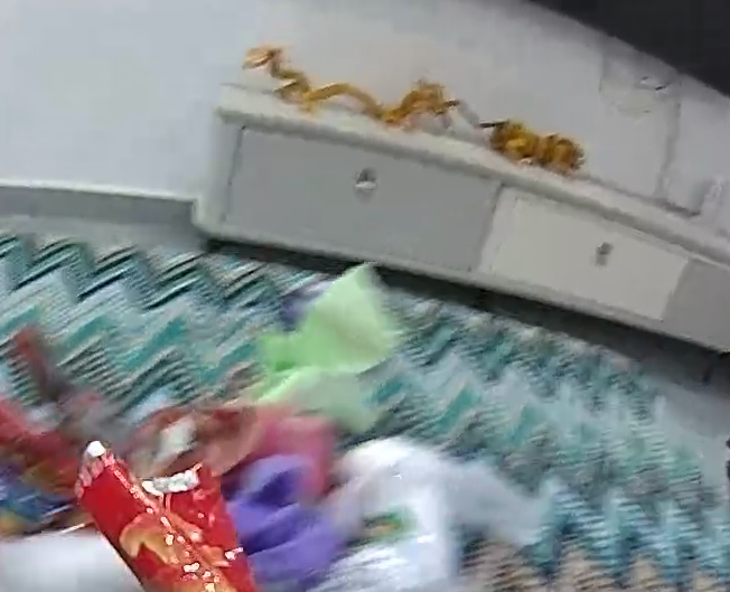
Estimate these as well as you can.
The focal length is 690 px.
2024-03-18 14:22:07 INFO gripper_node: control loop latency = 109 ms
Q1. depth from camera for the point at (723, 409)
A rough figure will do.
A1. 1.8 m

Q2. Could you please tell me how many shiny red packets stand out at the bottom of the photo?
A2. There is one shiny red packet.

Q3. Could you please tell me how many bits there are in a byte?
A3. Eight bits

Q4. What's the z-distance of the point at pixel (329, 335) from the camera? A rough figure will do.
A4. 0.3 m

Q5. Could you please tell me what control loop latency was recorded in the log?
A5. The recorded control loop latency was 109 ms.

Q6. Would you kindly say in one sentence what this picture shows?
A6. It shows a blurry pile of colourful wrappers, bags or cloths on a patterned mat in front of a low cabinet.

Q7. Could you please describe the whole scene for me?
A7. This is a tilted, blurry view of a room where a zigzag-patterned mat covers much of the floor. A jumble of colourful items, including a shiny red packet and pieces in green, purple and white, lies in the foreground. Behind them, a low pale cabinet stands against a light wall with a golden-yellow garland-like decoration on top.

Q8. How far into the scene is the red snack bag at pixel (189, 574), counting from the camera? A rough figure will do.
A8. 0.1 m

